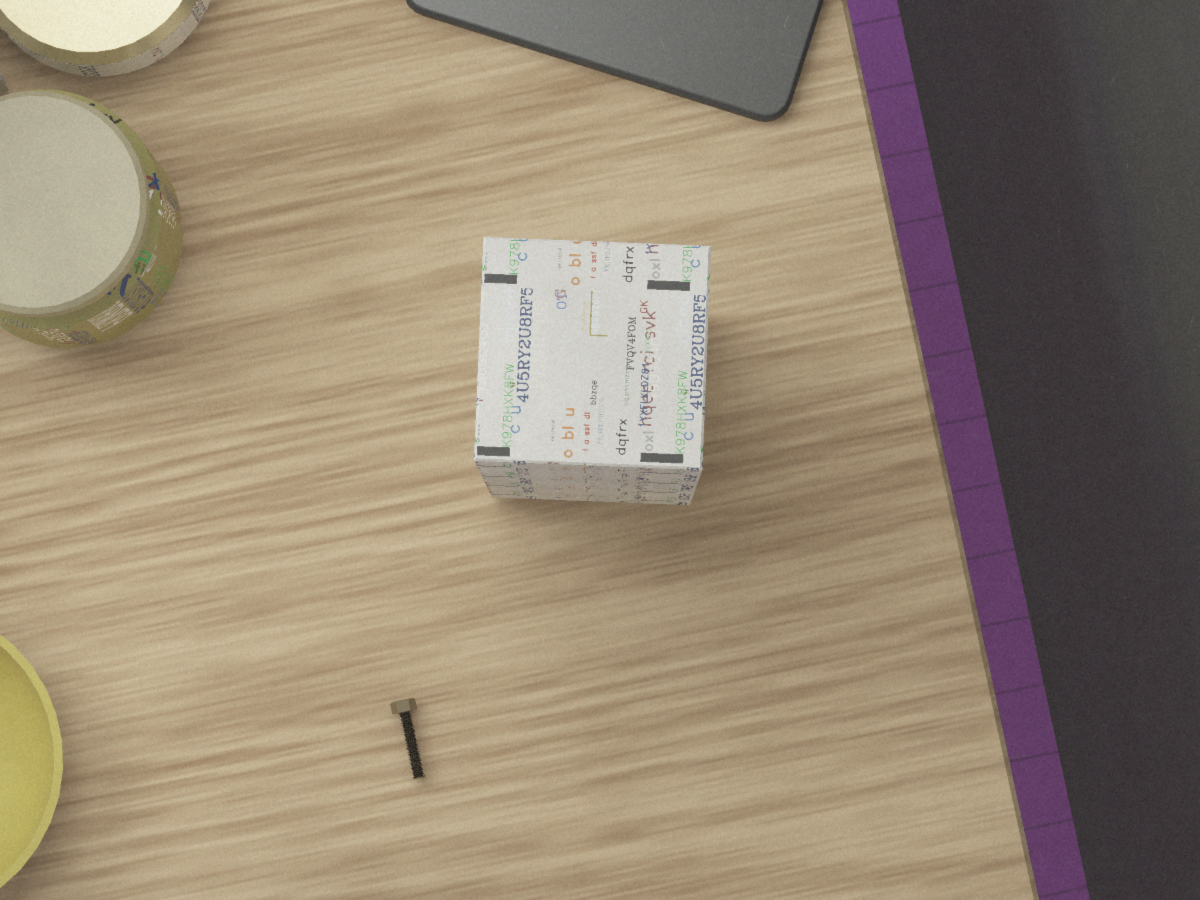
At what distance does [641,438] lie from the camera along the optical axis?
1327mm

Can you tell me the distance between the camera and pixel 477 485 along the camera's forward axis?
60.34 inches

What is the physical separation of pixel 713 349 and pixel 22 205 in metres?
0.254

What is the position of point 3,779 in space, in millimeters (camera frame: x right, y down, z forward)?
(-209, 115, 1521)

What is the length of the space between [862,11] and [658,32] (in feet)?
2.136

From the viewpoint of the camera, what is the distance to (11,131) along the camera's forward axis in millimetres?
1441

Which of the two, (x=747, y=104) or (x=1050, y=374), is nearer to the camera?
(x=747, y=104)

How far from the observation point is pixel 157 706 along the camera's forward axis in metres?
1.528

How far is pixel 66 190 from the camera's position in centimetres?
144.0

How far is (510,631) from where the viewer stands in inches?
60.21

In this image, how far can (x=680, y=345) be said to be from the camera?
1.329 m

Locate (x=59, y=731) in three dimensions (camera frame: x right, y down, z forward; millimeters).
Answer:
(-186, 97, 1496)

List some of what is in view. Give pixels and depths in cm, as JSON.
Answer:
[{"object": "bolt", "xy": [409, 733], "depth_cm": 152.1}]

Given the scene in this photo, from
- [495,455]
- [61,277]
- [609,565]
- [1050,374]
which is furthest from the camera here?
[1050,374]

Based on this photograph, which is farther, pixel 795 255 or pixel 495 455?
pixel 795 255

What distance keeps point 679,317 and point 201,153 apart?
0.904 feet

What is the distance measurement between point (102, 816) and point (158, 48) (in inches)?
10.61

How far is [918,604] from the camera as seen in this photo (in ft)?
5.019
